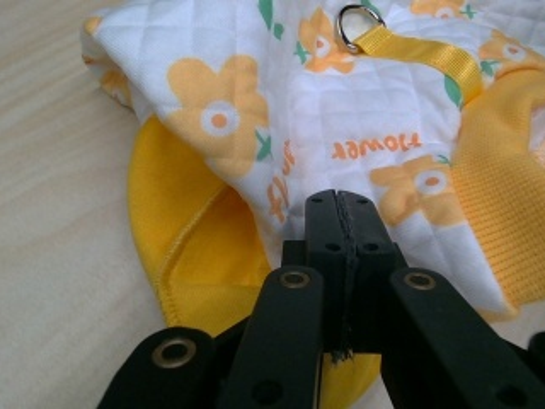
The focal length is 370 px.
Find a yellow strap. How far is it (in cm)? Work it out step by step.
Position in the image: (378, 43)
Edge pixels: (370, 29), (481, 85)
Apparent size = √((481 − 370)² + (85 − 29)²) = 124 px
True size ≈ 4.7 cm
Depth = focal length × true size / apparent size = 370 × 4.7 / 124 = 14.0 cm
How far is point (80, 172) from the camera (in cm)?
12.1
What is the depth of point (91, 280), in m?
0.107
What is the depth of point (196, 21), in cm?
9.0
